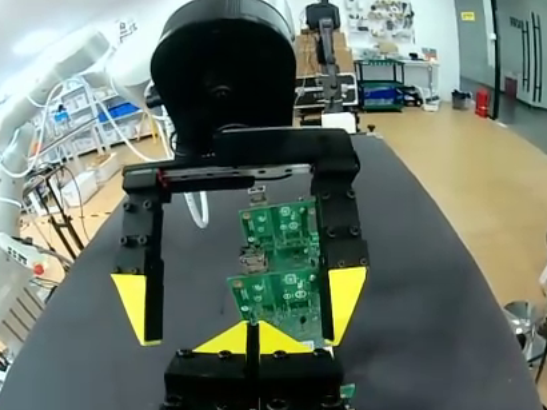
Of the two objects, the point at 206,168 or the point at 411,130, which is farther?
the point at 411,130

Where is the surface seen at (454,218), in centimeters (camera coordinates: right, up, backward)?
(113.4, -6.5, -150.5)

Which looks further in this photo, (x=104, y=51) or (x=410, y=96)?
(x=410, y=96)

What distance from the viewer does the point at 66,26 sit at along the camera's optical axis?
2.988m

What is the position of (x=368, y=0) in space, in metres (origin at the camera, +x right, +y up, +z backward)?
(1.348, 2.885, -3.016)

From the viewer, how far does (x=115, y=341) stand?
0.944ft

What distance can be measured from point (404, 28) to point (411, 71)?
67.4cm

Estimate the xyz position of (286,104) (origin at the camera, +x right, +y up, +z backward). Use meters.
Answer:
(0.007, 0.051, -0.138)

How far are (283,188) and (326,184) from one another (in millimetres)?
408

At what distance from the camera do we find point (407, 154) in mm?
2328

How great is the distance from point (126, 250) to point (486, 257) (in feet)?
5.416

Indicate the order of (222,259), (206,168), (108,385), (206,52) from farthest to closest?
(222,259) → (108,385) → (206,168) → (206,52)

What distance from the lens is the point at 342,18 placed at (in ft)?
10.427

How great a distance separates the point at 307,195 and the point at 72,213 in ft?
9.534

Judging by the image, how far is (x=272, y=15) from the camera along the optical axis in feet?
0.345

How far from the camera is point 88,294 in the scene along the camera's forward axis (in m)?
0.368

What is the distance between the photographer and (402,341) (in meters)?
0.246

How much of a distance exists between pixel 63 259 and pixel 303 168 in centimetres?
96.6

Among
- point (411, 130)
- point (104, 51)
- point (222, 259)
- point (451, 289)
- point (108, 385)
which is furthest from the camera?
point (411, 130)

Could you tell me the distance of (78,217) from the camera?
2.328 meters

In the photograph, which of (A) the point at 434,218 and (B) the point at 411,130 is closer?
(A) the point at 434,218

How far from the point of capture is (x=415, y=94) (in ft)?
11.372

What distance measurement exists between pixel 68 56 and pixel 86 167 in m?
3.400
